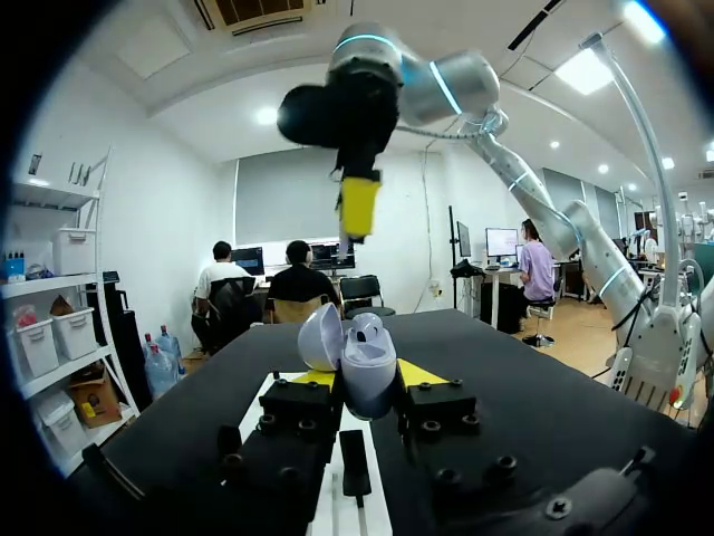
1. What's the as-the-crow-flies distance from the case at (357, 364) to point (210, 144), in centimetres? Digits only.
323
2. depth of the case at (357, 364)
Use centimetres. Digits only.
9
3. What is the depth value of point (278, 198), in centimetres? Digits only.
284
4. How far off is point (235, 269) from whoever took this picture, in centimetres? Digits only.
175
